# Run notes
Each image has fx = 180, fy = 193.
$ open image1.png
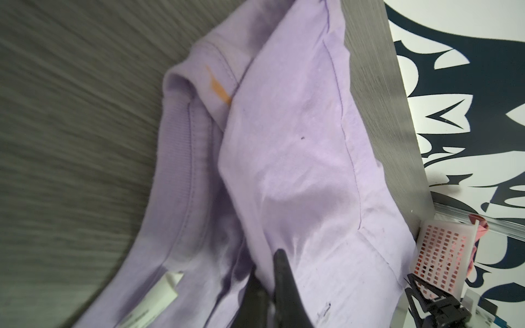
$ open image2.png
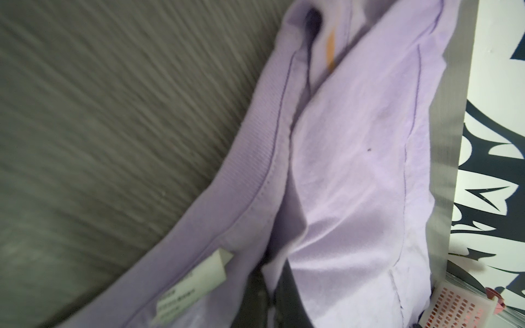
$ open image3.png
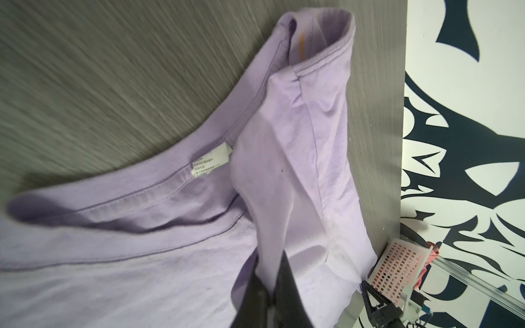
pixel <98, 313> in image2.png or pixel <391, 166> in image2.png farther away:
pixel <391, 166> in image2.png
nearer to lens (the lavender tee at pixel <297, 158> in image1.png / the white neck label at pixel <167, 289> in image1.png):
the white neck label
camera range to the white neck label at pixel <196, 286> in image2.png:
2.8 inches
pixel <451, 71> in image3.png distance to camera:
11.5 inches
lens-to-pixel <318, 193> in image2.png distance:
3.7 inches
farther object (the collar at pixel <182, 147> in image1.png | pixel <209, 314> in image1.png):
pixel <209, 314> in image1.png
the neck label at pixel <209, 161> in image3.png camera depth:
5.1 inches
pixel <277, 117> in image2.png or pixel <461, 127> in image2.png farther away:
pixel <461, 127> in image2.png
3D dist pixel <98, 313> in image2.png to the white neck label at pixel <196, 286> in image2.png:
1.2 inches
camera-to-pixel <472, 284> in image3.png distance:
27.5 inches
